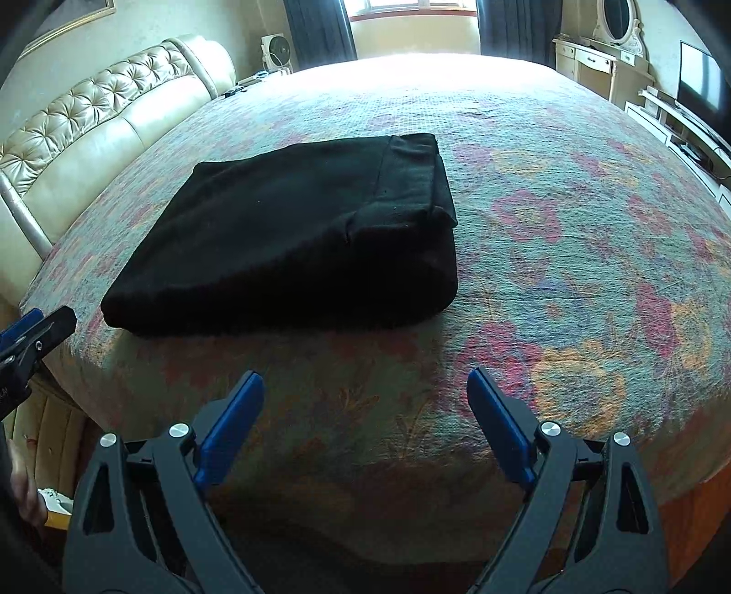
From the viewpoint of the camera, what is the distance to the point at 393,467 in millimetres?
124

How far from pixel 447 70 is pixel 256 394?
3.372 ft

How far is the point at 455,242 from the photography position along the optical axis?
0.212 m

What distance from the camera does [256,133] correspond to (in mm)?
503

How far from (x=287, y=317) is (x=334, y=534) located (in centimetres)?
14.0

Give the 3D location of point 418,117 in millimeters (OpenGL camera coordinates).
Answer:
(89, 299, -400)

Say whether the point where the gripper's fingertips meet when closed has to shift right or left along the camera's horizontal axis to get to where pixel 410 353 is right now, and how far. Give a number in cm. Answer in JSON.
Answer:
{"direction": "right", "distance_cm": 2.6}

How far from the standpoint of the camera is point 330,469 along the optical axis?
5.06 inches

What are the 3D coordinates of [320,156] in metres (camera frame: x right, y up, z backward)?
(-0.041, 0.125, -0.230)

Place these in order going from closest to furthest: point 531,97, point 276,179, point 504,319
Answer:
1. point 504,319
2. point 276,179
3. point 531,97

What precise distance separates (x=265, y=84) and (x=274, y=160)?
1.409 metres

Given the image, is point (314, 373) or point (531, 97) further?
point (531, 97)

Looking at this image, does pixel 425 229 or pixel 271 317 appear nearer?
pixel 425 229

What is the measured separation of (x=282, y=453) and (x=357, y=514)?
55 millimetres

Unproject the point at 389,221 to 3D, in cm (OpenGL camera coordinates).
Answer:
(1.3, 3.9, -14.5)

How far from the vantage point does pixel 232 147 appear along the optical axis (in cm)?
48.1

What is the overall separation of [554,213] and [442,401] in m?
0.206

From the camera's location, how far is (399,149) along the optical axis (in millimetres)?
217

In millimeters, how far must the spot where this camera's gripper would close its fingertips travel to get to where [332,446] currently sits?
50

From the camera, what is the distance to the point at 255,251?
0.166m

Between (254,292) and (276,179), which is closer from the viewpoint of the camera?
(254,292)

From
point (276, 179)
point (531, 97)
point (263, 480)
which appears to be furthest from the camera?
point (531, 97)

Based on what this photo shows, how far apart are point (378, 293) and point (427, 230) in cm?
4.4

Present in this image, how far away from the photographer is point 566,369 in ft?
0.439

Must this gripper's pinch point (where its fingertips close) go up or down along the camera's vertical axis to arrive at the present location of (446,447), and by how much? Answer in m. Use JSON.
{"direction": "down", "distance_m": 0.042}

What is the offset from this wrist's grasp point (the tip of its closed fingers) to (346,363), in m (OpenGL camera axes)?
(-0.012, -0.004, -0.035)

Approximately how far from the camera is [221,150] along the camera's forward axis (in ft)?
1.622
